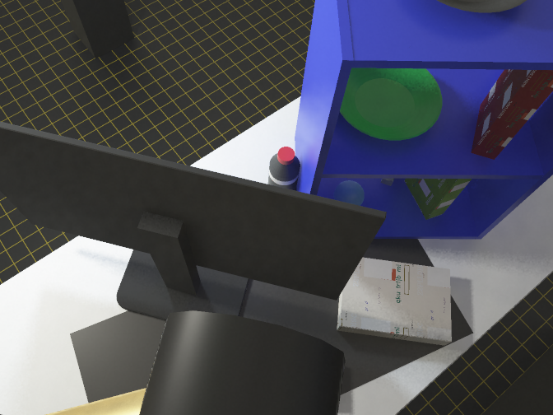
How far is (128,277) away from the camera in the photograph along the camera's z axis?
907 mm

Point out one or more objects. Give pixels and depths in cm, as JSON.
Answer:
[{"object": "book", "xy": [397, 301], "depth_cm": 89.0}, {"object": "bottle", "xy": [284, 169], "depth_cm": 91.1}, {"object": "ball", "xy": [349, 193], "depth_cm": 93.9}, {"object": "monitor", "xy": [170, 216], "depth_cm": 67.0}]

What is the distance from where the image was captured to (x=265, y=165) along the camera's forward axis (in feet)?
3.39

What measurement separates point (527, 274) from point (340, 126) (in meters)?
0.48

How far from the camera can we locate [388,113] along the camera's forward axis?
2.586ft

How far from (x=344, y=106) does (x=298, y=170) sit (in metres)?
0.19

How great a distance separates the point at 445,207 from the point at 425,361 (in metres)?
0.28

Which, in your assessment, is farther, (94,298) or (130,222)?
(94,298)

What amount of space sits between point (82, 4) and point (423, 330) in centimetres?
161.1

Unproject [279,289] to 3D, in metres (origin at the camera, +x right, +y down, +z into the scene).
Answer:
(0.005, 0.148, 0.923)

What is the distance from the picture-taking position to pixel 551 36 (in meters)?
0.55

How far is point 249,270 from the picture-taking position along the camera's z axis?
2.596ft

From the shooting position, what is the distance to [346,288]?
35.23 inches

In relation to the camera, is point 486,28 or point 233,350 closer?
point 233,350

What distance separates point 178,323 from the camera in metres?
0.26

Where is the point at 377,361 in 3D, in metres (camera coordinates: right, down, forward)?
(0.172, 0.262, 0.879)

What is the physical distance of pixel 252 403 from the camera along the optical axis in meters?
0.23
